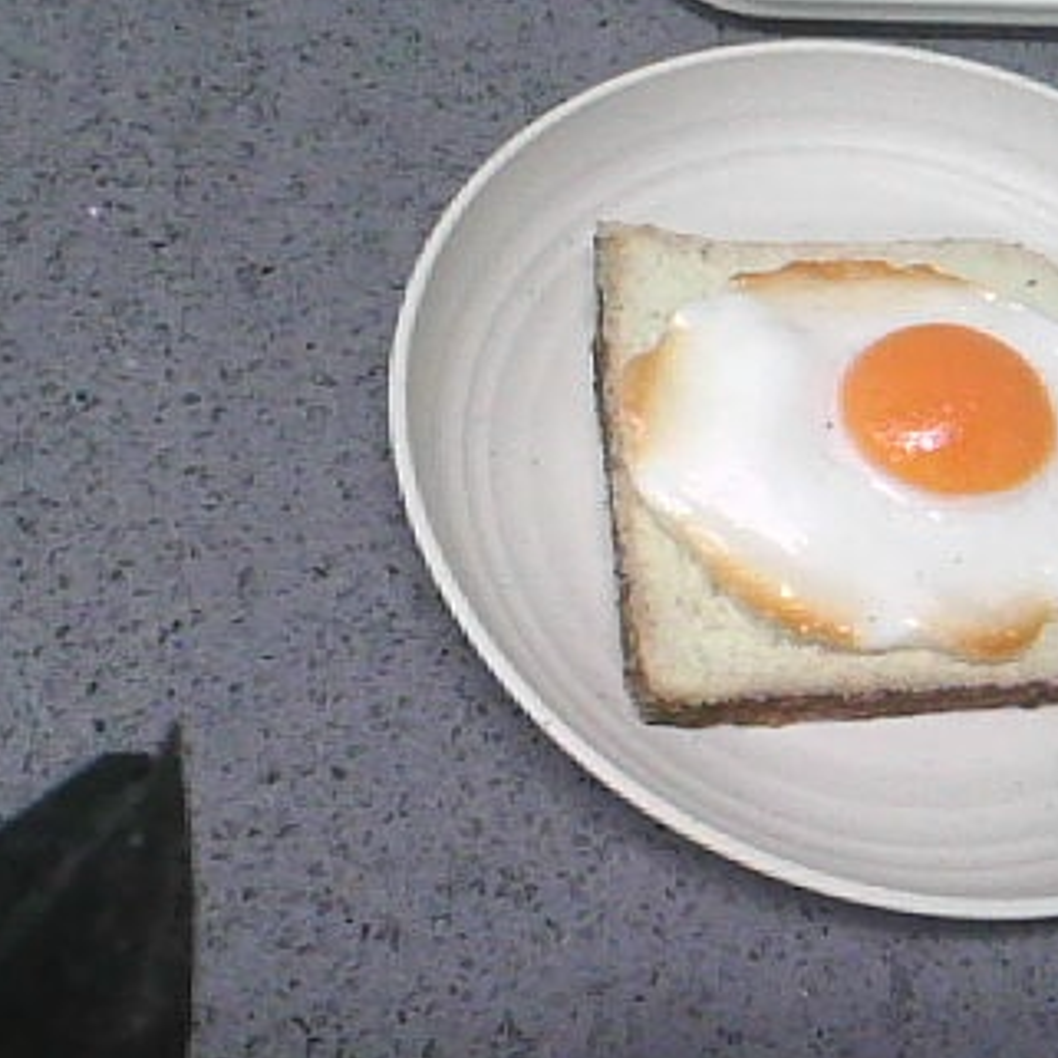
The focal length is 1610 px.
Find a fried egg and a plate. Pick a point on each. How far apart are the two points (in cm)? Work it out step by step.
Fried egg: pixel (898, 459), depth ≈ 30.3 cm
Plate: pixel (1010, 809), depth ≈ 29.1 cm
Difference in the image plane ≈ 6.6 cm
Depth difference = 30.3 − 29.1 = 1.2 cm
Total distance = √(difference in the image plane² + depth difference²) = √(6.6² + 1.2²) = 6.7 cm
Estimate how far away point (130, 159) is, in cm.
34.8
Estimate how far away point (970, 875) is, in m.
0.277
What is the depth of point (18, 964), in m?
0.080
